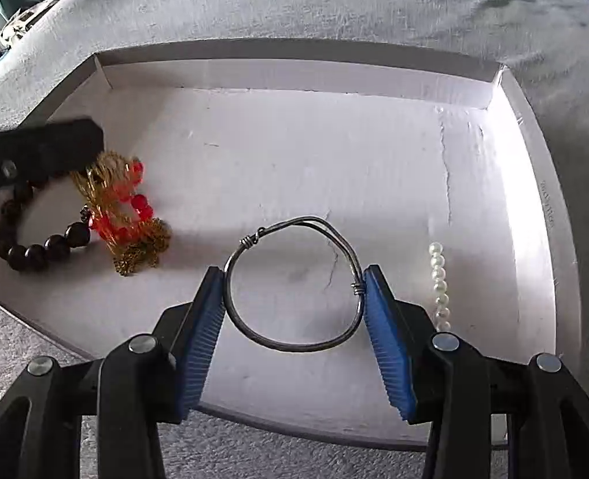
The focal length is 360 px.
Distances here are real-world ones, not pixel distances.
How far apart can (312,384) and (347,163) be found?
109mm

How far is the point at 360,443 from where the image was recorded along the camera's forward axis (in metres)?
0.111

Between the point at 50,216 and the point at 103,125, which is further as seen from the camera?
the point at 103,125

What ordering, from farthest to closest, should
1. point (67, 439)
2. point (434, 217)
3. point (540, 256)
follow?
point (434, 217)
point (540, 256)
point (67, 439)

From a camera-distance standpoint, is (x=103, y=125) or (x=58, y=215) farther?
(x=103, y=125)

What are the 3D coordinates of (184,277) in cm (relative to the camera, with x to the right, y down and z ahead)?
(-4.8, 1.7, 15.1)

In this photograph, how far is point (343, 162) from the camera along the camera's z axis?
17.8 cm

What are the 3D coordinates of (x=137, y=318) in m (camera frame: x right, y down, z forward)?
(-0.067, 0.036, 0.141)

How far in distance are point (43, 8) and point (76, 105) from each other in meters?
1.494

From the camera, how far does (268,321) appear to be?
13.8 centimetres

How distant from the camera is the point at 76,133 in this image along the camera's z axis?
0.101 metres

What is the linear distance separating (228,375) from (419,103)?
180 millimetres

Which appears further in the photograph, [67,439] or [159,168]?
[159,168]

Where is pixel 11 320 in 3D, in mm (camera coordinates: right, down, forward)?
(-149, 50, 143)

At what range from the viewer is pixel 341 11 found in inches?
11.20

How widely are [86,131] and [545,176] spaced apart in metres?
0.182

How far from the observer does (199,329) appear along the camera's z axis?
0.298 feet

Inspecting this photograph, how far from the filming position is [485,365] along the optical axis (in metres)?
0.069

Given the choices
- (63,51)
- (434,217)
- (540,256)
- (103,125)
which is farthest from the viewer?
(63,51)

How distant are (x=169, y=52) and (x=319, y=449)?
24.2 cm

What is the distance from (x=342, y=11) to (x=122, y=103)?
0.709 feet

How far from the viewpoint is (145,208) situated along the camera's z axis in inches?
5.74

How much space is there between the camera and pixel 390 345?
8.6cm
